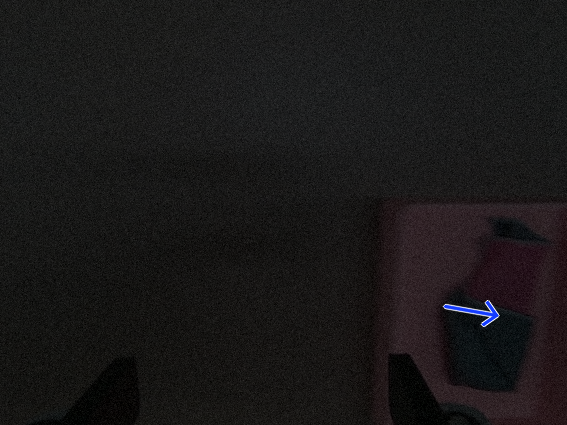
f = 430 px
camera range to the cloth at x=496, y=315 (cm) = 50
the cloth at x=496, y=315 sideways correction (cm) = 25 to the right
